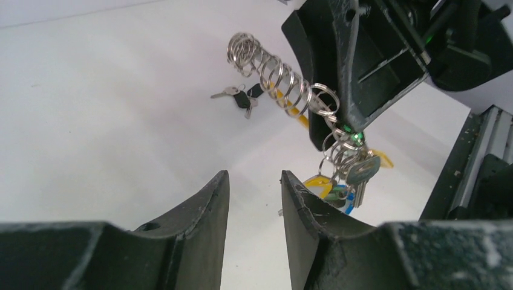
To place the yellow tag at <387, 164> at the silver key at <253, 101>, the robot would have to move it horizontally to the left in the image.
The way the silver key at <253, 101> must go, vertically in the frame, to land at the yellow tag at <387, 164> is down.
